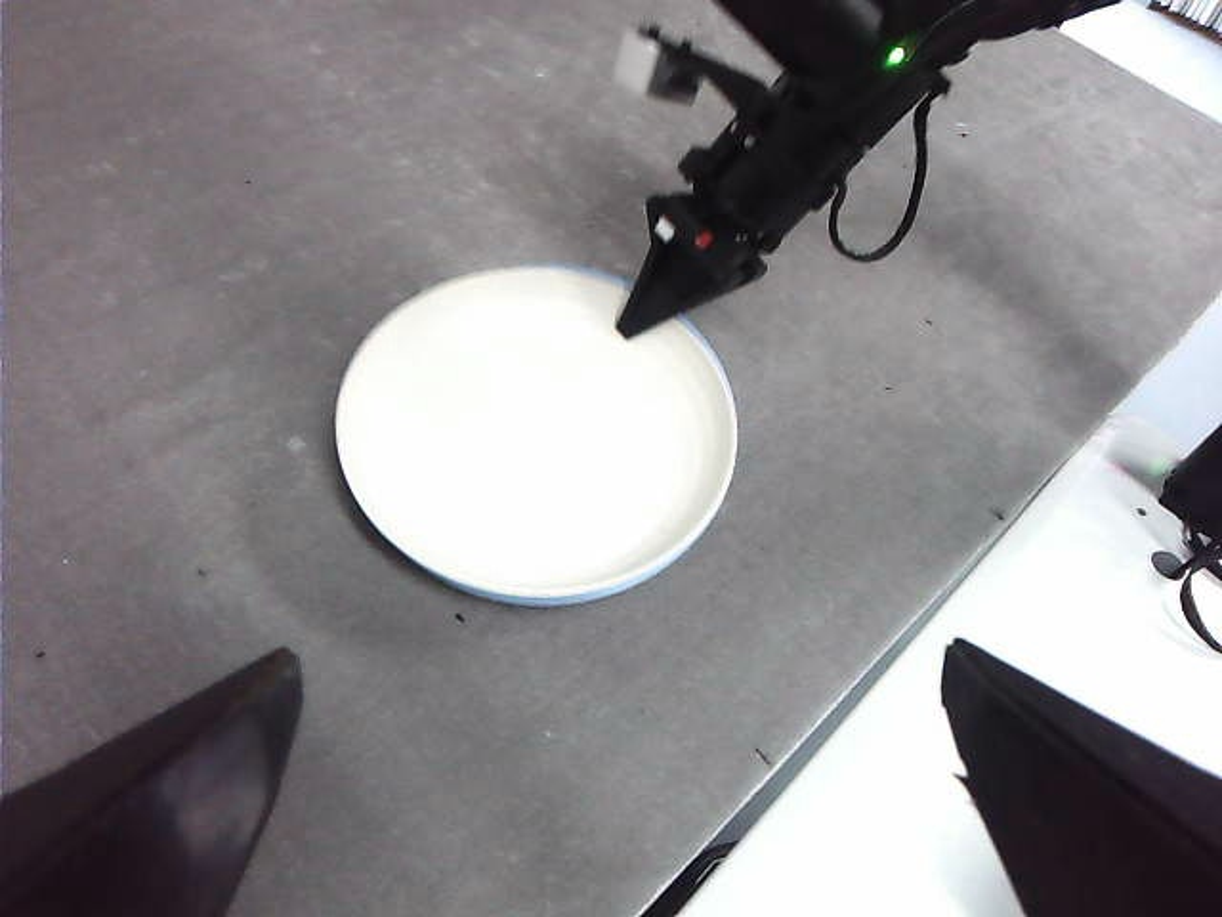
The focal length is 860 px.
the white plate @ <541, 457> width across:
22 cm
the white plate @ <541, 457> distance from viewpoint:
48 cm
